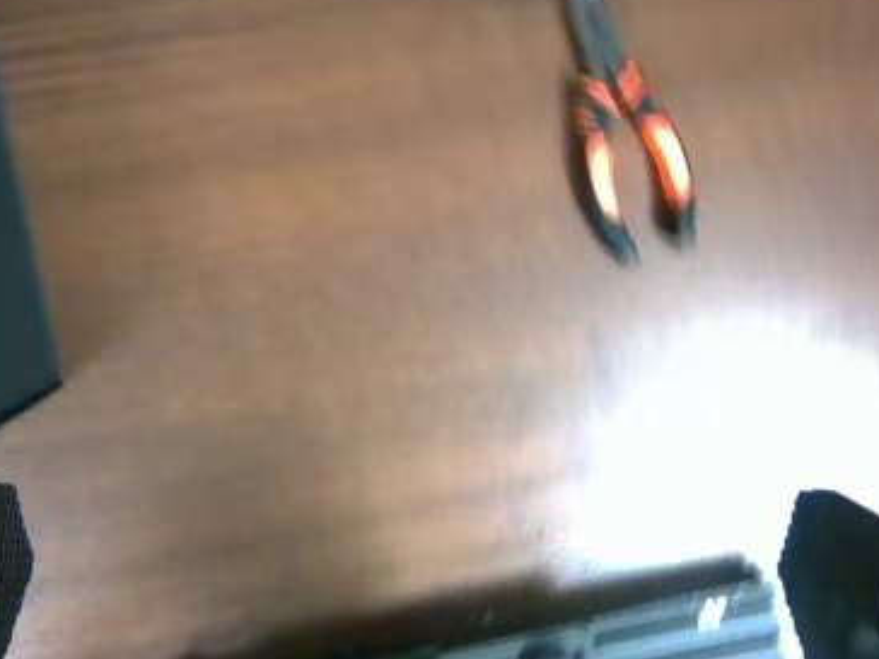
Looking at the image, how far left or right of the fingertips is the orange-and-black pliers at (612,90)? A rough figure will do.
right by 11 centimetres
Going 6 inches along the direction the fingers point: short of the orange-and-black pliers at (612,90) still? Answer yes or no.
yes
